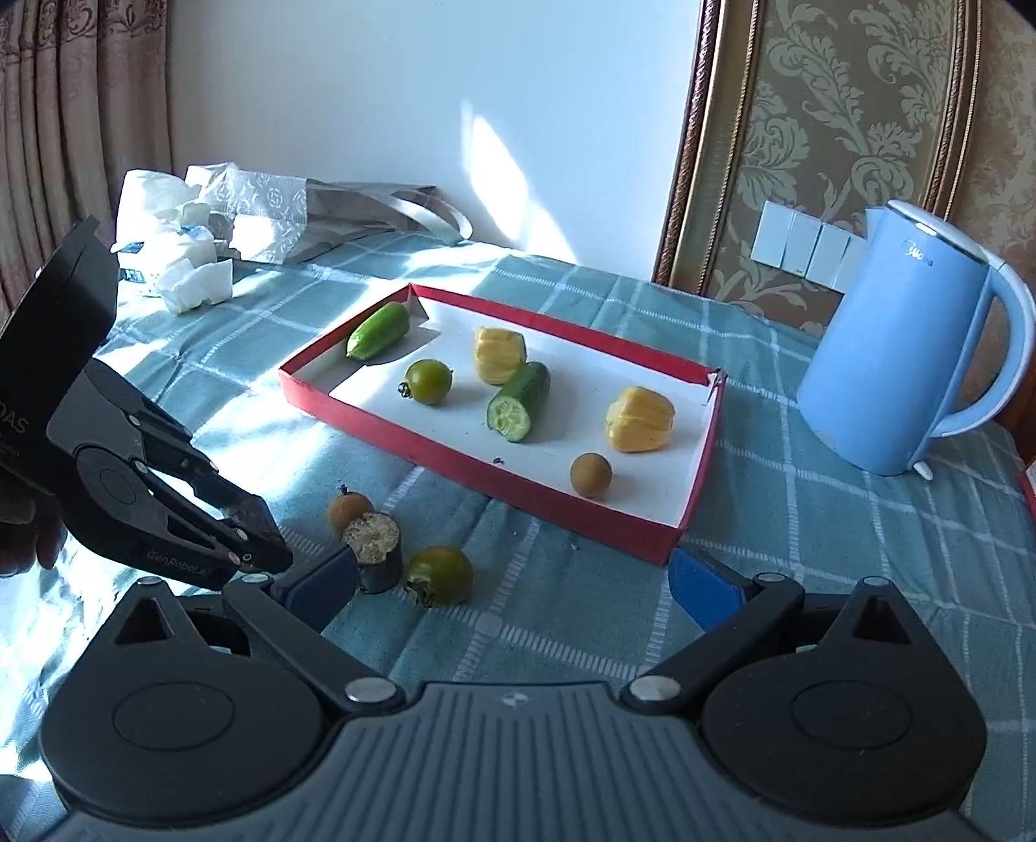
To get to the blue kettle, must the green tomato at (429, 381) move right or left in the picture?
right
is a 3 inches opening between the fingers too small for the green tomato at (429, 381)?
no
